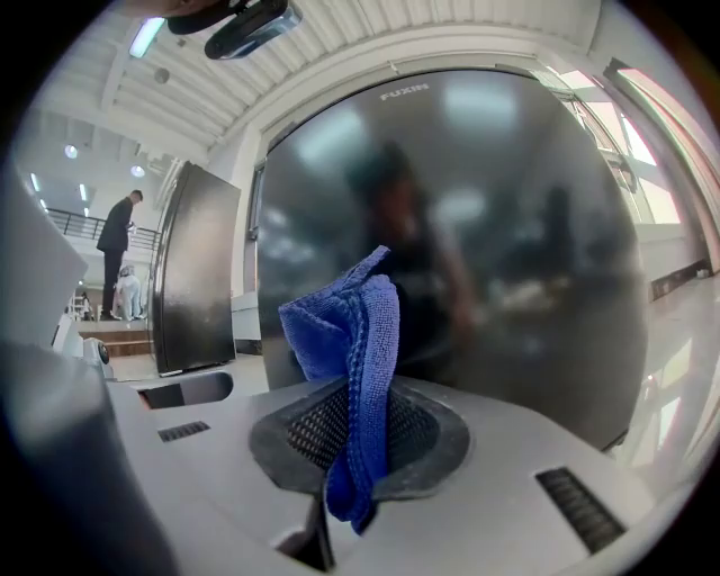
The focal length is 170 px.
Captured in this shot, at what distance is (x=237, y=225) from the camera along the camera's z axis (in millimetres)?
1366

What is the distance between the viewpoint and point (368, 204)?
123 mm

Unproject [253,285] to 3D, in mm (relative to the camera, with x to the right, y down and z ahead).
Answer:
(-1066, -29, 1461)

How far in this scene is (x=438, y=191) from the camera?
10.3cm

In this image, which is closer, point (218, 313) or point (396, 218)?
point (396, 218)

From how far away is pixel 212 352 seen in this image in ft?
2.184

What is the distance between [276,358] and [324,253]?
118 mm

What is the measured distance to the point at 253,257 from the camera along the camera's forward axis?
4.910 feet

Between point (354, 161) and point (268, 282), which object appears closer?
point (354, 161)

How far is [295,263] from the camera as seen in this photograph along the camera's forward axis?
150 mm

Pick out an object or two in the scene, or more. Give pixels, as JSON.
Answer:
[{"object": "blue cloth", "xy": [358, 336]}, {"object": "mini fridge", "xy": [507, 248]}]

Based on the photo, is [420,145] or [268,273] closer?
[420,145]

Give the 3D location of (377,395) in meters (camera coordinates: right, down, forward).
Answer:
(0.007, 0.055, 0.079)

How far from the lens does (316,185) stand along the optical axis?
146mm

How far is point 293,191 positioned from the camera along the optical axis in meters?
0.159

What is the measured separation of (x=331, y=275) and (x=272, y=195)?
13.8 cm

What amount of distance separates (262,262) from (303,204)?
0.079 metres

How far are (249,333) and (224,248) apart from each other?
1.790 ft
